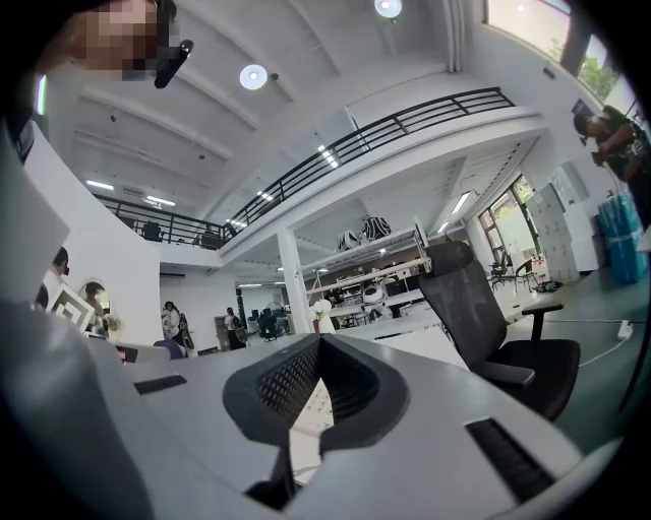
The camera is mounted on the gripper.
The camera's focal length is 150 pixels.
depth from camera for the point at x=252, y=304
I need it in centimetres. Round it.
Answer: 590 centimetres
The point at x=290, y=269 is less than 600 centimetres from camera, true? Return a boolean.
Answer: True
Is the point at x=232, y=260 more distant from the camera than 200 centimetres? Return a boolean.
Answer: True
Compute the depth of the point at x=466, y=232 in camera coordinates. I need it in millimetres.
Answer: 4301 millimetres
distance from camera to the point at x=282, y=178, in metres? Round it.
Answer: 3.05 metres
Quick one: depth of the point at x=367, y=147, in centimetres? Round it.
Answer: 230 centimetres
